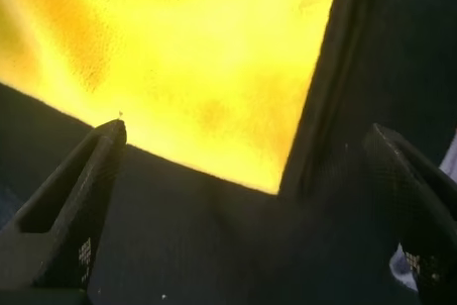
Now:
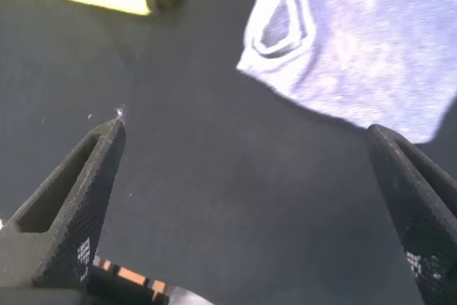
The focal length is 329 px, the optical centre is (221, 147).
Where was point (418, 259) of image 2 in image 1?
on the gripper
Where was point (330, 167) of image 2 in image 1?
out of view
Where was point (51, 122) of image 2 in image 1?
[106, 296]
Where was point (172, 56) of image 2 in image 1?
[289, 236]
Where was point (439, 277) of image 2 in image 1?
on the gripper
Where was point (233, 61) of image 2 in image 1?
[378, 254]
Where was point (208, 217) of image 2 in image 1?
out of view
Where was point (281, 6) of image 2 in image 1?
out of view
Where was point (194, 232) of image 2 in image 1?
out of view
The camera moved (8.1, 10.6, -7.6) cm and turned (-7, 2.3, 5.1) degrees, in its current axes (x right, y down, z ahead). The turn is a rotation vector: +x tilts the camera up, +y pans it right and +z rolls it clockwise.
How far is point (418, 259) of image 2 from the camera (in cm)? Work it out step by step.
In image 1: it moves with the camera, so can't triangulate
Depth by eye ≈ 9.3 cm
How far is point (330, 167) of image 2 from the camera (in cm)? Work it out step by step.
In image 1: out of view, so can't triangulate
Depth by eye ≈ 30.1 cm
